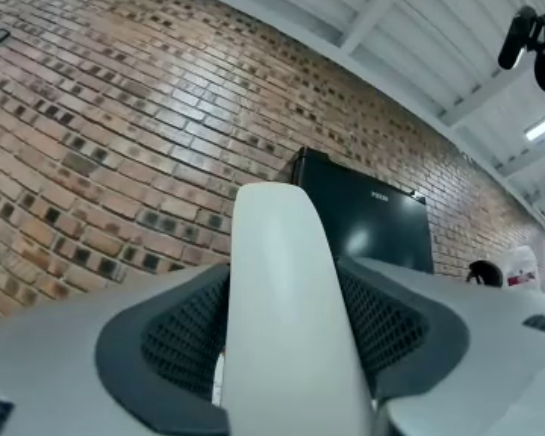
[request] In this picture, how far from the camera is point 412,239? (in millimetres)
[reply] Estimated at 528 millimetres.
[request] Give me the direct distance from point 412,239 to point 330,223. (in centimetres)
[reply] It's about 24.4 centimetres.
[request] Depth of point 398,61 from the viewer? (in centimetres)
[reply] That's 158.7 centimetres.
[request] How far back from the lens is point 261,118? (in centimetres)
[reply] About 95.2 centimetres.
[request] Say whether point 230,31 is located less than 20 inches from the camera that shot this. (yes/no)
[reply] no
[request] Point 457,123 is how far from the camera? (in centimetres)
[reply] That's 189.0 centimetres.
